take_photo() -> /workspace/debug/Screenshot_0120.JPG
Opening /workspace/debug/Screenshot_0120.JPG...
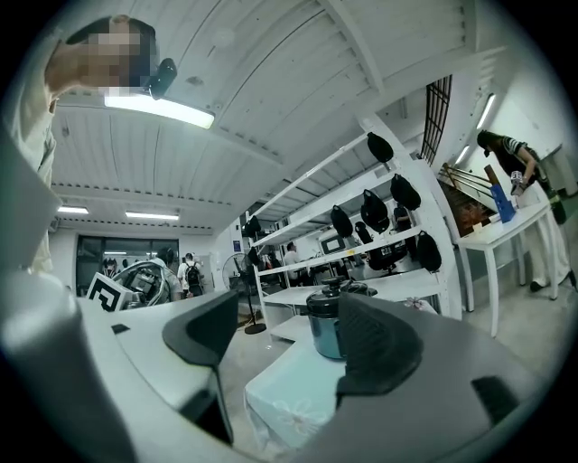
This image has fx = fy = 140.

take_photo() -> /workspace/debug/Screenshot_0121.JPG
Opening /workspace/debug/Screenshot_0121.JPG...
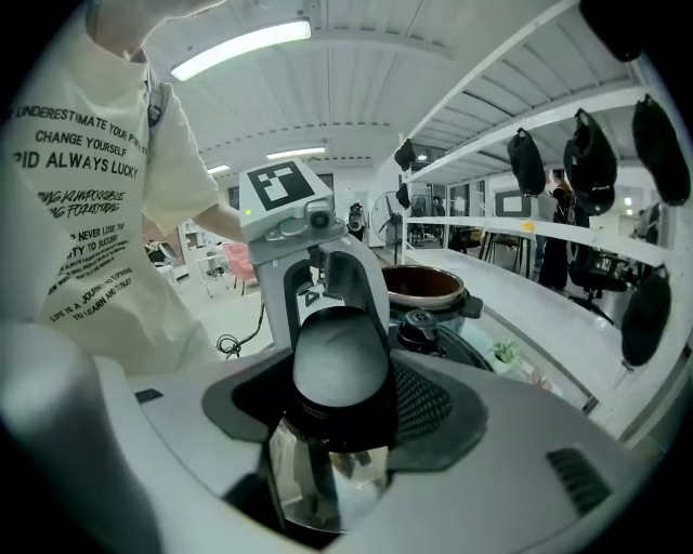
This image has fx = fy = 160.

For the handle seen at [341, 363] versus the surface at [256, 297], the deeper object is the surface at [256, 297].
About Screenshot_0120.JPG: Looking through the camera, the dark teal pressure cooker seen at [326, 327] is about thirty-seven centimetres away.
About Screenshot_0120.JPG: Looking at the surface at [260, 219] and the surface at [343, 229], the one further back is the surface at [260, 219].
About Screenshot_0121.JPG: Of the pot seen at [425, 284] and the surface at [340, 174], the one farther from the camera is the surface at [340, 174].
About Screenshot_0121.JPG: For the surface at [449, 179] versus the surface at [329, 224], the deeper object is the surface at [449, 179].
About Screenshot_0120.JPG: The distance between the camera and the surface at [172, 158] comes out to one hundred sixty-seven centimetres.
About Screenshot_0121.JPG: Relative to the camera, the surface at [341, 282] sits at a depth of nineteen centimetres.
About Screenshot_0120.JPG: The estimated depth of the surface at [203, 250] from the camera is four hundred thirty-eight centimetres.
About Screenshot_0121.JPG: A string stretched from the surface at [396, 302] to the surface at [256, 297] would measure two hundred sixty-seven centimetres.
